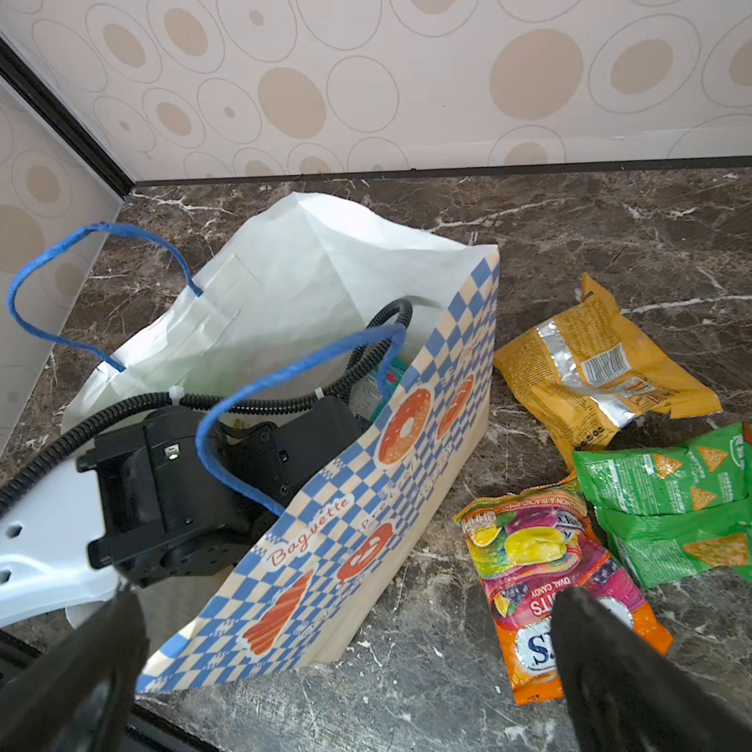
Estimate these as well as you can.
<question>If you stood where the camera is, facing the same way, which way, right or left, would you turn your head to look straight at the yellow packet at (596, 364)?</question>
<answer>right</answer>
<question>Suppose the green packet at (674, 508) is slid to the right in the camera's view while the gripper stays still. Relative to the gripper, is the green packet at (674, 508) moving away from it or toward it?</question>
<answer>away from it</answer>
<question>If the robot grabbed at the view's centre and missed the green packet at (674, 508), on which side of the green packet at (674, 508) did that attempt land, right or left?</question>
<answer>left</answer>
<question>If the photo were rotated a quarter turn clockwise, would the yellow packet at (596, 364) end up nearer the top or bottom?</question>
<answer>bottom</answer>
